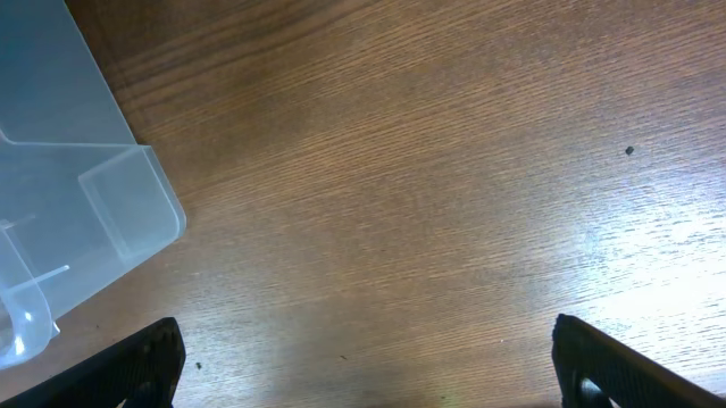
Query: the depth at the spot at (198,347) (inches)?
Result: Its depth is about 12.3 in.
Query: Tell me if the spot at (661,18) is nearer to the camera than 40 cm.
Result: Yep
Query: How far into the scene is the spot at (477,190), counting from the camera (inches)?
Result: Close to 9.5 in.
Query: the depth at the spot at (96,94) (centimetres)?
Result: Somewhere near 26.8 cm.
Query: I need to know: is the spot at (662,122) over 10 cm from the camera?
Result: Yep
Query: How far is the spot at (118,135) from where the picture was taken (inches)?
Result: About 10.7 in.
